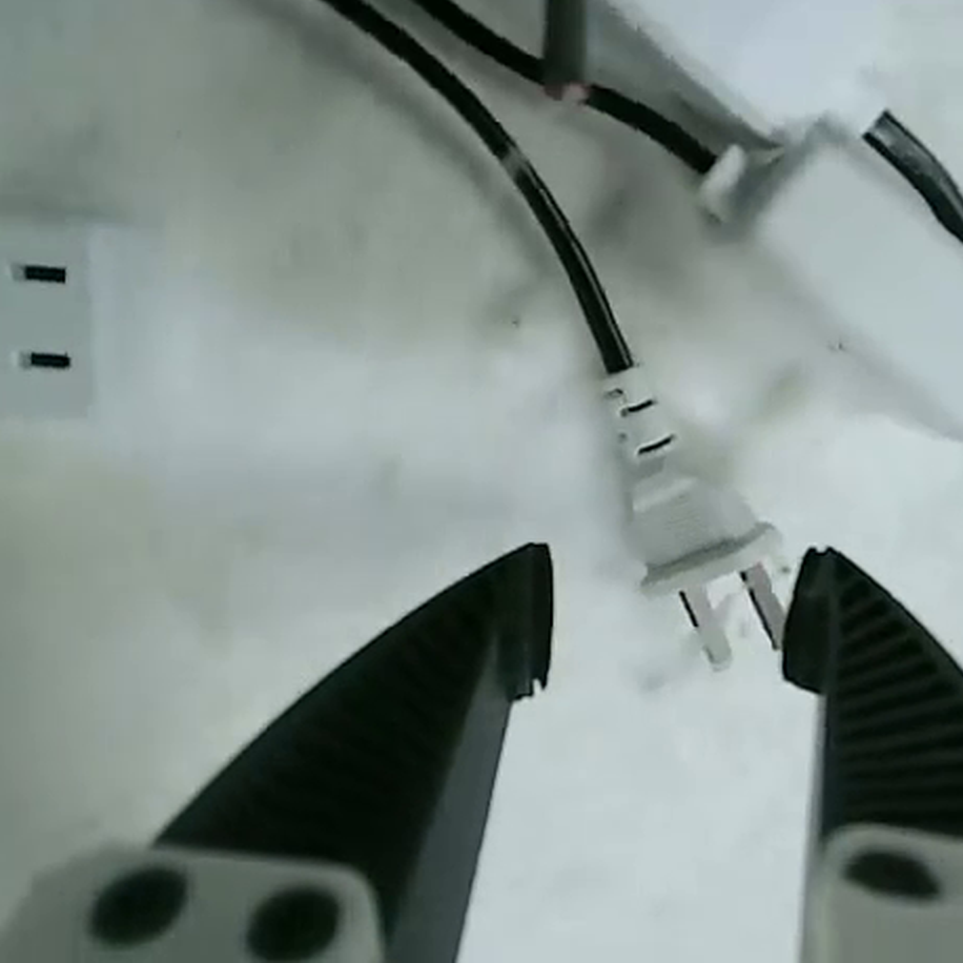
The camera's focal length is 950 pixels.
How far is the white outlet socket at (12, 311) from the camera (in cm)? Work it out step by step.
Actual span ≈ 2.9 cm
Edges: (7, 414), (17, 219)
Span in pixels = √((17 - 7)² + (414 - 219)²) = 195 px
Depth = focal length × actual span / span in pixels = 950 × 2.9 / 195 = 14.1 cm
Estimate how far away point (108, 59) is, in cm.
13.9
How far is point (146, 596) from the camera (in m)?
0.158
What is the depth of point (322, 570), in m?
0.161
